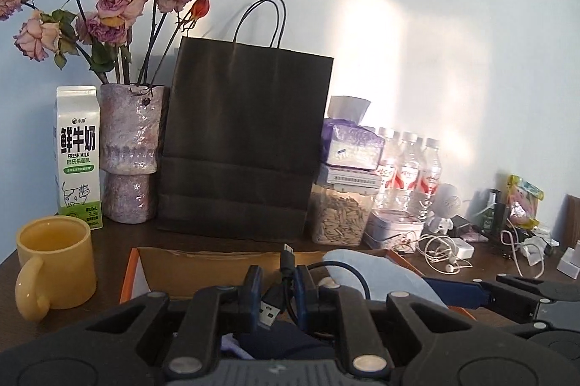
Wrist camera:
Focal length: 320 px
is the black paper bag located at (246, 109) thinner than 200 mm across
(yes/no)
no

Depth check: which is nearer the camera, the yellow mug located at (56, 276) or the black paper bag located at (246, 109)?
yellow mug

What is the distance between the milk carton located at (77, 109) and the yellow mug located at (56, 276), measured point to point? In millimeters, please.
262

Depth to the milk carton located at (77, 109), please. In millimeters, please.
392

